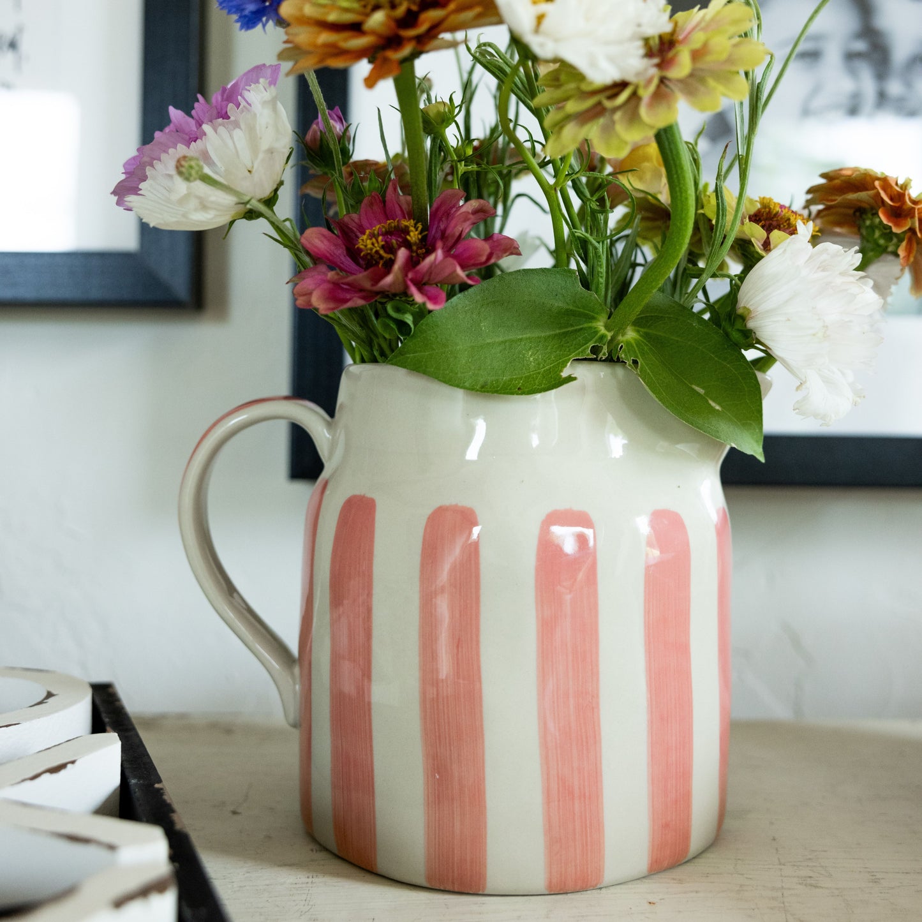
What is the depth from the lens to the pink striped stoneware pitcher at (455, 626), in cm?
33.3
